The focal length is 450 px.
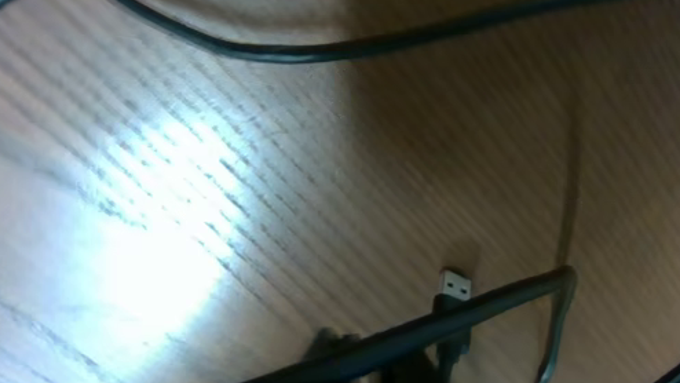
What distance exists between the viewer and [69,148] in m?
0.15

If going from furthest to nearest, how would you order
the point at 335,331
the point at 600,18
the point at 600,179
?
the point at 335,331 > the point at 600,179 > the point at 600,18

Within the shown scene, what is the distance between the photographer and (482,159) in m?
0.15

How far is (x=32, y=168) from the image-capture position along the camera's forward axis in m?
0.15

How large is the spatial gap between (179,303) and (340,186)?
7.8cm

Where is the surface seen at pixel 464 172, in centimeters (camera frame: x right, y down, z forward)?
(4.4, -0.7, 15.6)

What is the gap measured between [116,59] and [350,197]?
8.5 cm

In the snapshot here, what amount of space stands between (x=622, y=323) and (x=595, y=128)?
3.70 inches

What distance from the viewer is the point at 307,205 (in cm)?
15.9

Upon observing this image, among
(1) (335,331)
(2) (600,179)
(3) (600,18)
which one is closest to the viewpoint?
(3) (600,18)

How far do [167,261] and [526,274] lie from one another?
0.14 meters

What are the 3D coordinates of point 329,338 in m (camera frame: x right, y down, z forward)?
(-0.004, 0.060, 0.183)

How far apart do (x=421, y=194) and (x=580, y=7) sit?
0.08 meters

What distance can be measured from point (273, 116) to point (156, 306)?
0.289 ft

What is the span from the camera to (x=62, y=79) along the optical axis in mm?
139

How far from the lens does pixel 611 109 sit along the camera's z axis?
0.487 feet

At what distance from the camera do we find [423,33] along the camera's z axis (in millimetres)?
137

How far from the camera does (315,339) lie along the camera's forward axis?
18.3cm

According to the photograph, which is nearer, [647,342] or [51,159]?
[51,159]

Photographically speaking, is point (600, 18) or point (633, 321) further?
point (633, 321)

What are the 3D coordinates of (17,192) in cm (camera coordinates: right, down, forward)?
(-10.7, 0.0, 15.3)

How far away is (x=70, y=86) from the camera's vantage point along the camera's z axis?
0.14m

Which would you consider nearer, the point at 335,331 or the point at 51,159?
the point at 51,159
